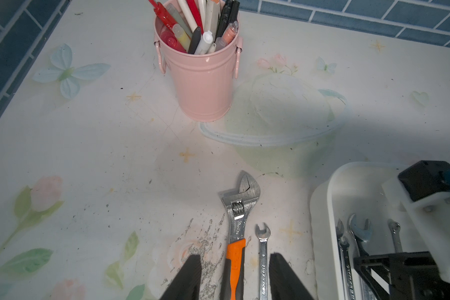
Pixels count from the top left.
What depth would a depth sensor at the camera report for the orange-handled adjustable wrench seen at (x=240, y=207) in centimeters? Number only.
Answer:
23.2
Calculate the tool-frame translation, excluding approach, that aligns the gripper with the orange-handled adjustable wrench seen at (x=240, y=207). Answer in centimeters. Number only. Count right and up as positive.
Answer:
(+0.8, -7.1)
